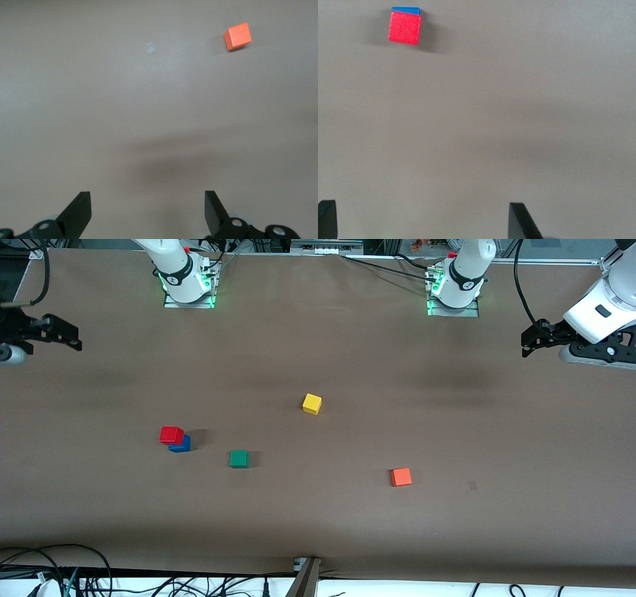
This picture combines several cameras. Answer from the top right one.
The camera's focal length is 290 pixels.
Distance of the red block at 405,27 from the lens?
The range from the camera to the red block at 405,27 is 510 mm.

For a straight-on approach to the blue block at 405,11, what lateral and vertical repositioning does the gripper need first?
Lining up the fingers on the blue block at 405,11 means moving them 56 mm to the left and 179 mm up.

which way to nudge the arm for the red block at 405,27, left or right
For alignment with the red block at 405,27, the direction of travel is left.

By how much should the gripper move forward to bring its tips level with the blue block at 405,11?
The fingertips would draw even with the blue block at 405,11 after a forward move of 383 mm.

